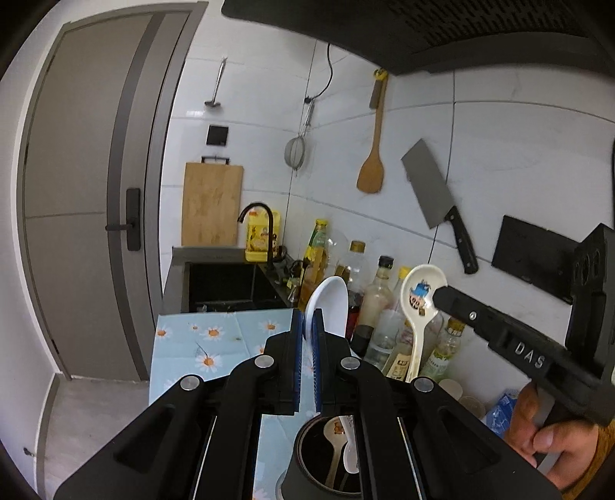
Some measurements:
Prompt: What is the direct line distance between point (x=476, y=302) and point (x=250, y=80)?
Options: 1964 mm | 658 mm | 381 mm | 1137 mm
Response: 1137 mm

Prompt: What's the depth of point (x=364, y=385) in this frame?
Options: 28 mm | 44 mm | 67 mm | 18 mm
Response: 67 mm

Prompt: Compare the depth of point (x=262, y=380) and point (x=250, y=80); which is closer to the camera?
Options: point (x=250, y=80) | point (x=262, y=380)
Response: point (x=262, y=380)

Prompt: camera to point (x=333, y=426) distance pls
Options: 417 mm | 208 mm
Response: 208 mm

